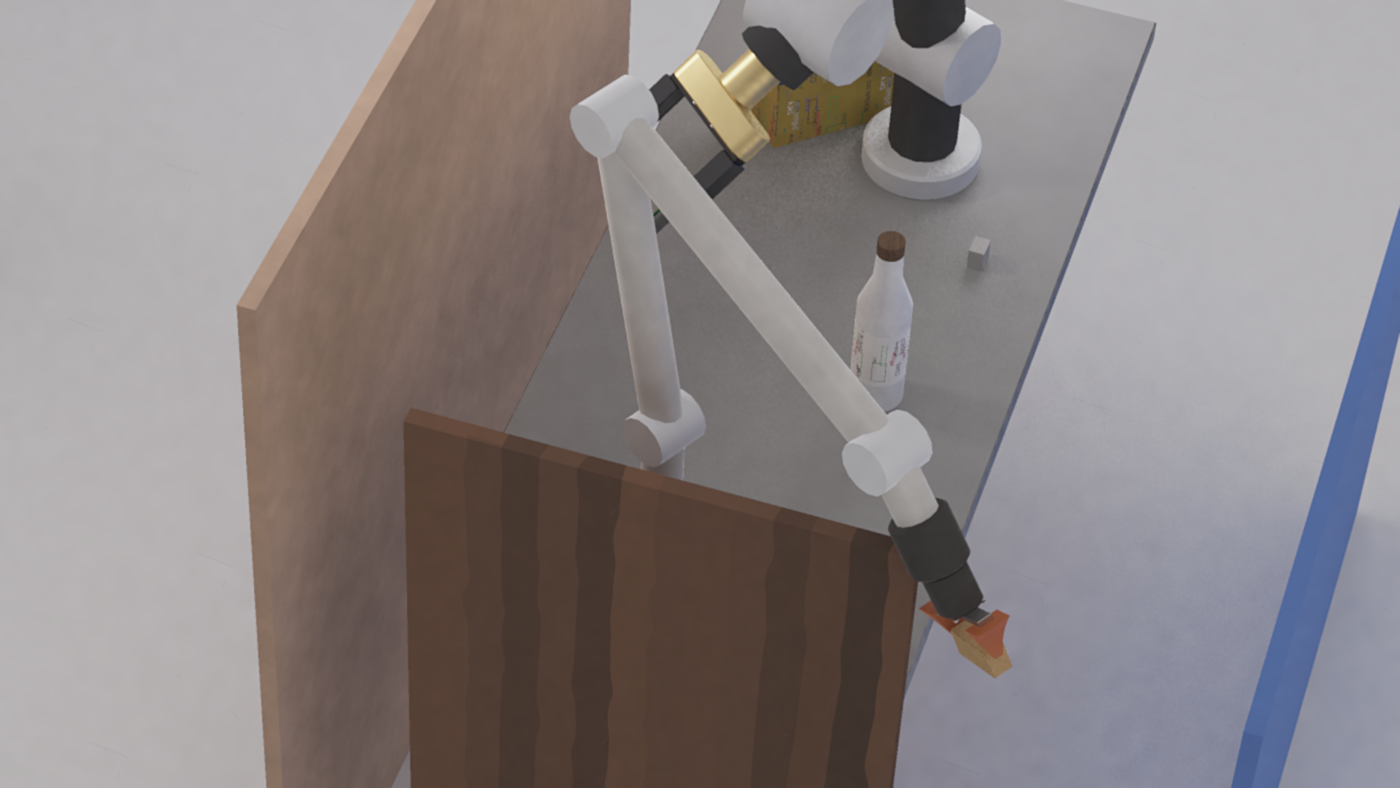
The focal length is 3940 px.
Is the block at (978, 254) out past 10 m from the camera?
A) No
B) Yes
A

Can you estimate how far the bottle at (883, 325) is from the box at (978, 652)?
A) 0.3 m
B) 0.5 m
B

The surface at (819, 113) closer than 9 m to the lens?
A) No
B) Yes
B

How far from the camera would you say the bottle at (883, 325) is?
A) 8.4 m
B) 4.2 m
B

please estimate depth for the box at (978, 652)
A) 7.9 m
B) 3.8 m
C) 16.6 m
B

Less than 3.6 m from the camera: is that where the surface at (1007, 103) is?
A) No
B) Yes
A

